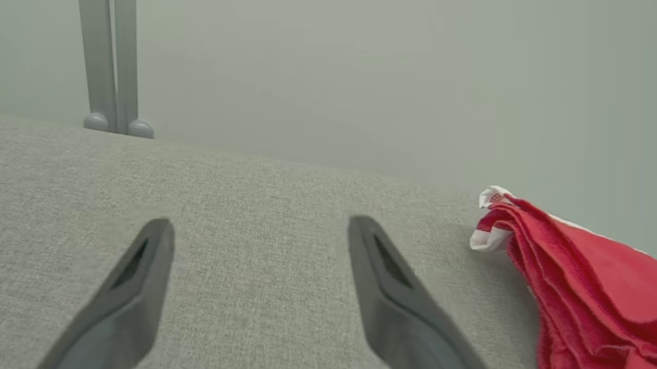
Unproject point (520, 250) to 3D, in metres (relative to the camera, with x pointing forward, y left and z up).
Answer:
(0.256, -0.100, -0.036)

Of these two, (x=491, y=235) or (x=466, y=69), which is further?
(x=466, y=69)

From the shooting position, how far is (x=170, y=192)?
11.04 inches

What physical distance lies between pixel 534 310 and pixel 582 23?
0.456m

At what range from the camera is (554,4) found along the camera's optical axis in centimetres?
57.9

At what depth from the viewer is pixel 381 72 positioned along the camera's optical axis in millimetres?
608

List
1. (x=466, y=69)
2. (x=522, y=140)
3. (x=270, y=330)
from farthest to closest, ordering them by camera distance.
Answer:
(x=522, y=140)
(x=466, y=69)
(x=270, y=330)

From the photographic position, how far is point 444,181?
0.702 metres

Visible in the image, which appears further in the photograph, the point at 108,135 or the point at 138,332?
the point at 108,135

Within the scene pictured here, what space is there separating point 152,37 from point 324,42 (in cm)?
23.1

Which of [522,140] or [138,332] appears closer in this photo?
[138,332]

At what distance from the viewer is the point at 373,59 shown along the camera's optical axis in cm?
59.9

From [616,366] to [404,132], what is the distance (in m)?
0.484

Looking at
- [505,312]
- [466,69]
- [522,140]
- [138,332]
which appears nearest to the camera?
[138,332]

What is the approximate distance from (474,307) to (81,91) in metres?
0.592

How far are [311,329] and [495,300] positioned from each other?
0.116 metres

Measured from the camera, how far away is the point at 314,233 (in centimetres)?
28.2

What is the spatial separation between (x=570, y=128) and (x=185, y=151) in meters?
0.547

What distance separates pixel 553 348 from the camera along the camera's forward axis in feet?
0.728

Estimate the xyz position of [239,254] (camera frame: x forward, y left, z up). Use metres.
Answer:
(0.244, 0.050, -0.040)

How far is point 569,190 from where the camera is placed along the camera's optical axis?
72.1cm

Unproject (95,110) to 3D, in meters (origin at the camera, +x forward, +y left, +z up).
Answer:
(0.615, 0.347, 0.114)

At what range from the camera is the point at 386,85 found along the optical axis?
24.34 inches
